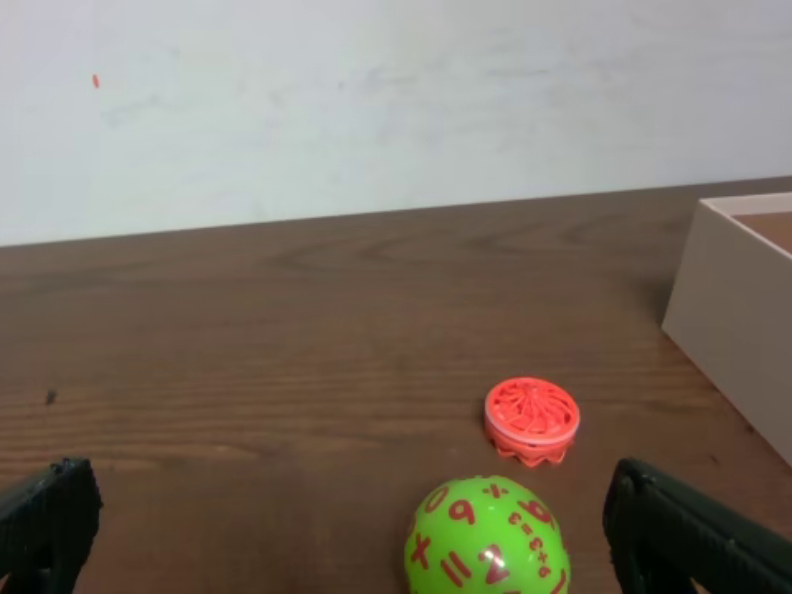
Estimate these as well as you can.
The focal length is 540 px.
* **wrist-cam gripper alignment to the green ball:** right: 2 inches, down: 4 inches
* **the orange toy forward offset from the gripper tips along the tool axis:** 7 inches
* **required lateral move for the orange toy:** right
